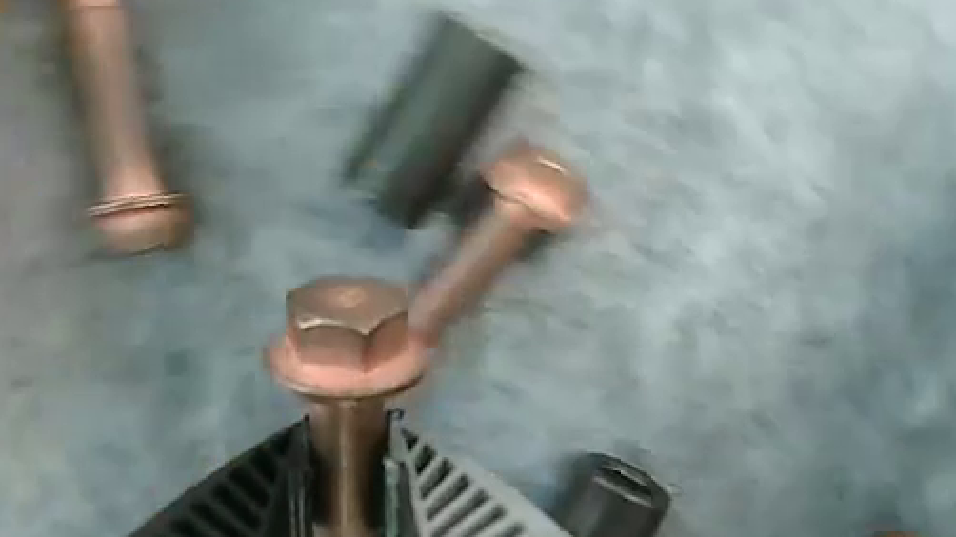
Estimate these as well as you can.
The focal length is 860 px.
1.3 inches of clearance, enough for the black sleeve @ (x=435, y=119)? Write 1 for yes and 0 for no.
1

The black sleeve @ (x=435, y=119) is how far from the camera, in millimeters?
146 millimeters.

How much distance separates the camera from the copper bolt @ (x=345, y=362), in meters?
0.11 meters.

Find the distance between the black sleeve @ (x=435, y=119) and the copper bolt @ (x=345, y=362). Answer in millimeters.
57 millimeters.

